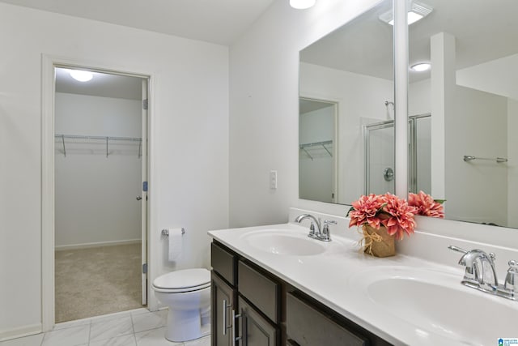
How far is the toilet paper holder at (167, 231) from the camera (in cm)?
259.2
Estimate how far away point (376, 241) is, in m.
1.16
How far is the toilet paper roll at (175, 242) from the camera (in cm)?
255.9
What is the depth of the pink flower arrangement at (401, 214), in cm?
114.4
